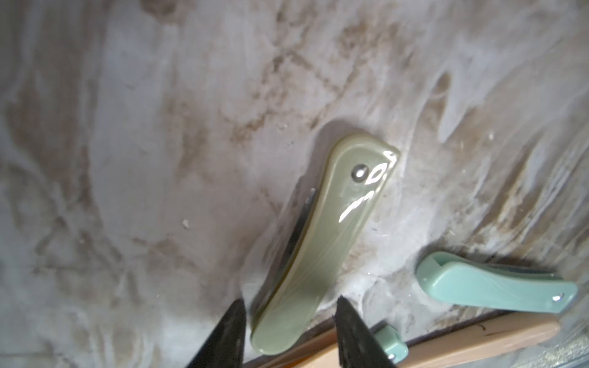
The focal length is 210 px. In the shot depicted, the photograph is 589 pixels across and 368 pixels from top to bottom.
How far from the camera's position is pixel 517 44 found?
6.3cm

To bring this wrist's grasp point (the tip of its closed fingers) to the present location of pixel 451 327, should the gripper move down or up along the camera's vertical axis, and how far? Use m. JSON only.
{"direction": "down", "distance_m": 0.025}

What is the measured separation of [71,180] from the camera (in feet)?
0.205

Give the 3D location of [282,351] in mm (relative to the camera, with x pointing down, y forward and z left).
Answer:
(71, 98, 4)

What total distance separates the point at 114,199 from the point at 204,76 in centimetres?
4.7

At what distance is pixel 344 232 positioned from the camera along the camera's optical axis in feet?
0.245

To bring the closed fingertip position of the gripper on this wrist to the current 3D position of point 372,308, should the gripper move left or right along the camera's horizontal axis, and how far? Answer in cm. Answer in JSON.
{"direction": "right", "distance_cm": 4.2}

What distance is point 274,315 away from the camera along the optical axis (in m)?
0.086

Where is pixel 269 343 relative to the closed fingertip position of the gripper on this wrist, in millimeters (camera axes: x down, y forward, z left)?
(14, -2, 10)

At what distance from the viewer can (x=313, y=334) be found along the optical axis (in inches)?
4.22

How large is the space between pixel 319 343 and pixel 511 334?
110 millimetres

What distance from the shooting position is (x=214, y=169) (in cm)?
6.7

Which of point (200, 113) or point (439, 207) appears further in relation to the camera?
point (439, 207)

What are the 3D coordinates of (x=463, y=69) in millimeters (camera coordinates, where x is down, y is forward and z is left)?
(-35, 64, -53)

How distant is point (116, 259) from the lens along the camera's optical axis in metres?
0.075

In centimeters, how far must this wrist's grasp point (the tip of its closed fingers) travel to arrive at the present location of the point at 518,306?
11.8

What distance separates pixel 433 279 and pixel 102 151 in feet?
0.420

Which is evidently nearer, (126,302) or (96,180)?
(96,180)

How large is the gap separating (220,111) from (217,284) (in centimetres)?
6.4

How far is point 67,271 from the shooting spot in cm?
7.5

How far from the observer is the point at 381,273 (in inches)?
3.76

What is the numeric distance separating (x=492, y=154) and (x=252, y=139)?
89 millimetres

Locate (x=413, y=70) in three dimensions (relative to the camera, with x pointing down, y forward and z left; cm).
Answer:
(-3.4, 6.2, -3.7)

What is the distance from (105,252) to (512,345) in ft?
0.695
